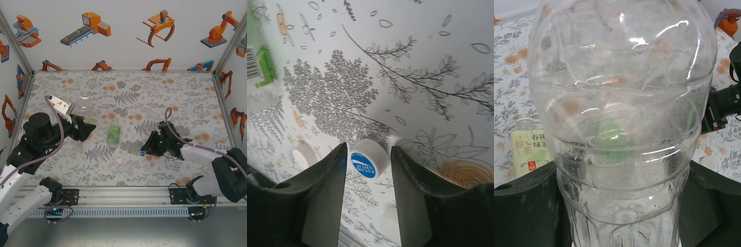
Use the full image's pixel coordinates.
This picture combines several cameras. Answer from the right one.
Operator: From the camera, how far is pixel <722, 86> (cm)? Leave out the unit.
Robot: 58.1
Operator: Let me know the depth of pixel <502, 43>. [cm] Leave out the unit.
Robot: 52.7
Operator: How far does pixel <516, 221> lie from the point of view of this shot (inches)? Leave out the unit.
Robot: 2.5
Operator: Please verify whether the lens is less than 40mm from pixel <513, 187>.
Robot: No
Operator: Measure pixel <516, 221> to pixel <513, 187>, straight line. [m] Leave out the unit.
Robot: 0.015
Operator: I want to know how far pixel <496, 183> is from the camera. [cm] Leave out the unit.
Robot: 37.9
